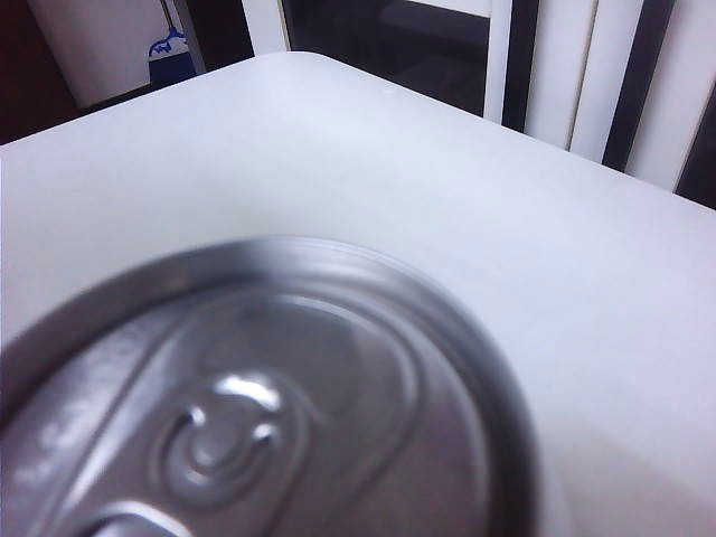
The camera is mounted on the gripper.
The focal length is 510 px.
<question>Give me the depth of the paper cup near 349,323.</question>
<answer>not in the image</answer>
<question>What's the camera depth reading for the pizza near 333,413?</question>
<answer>no pizza visible</answer>
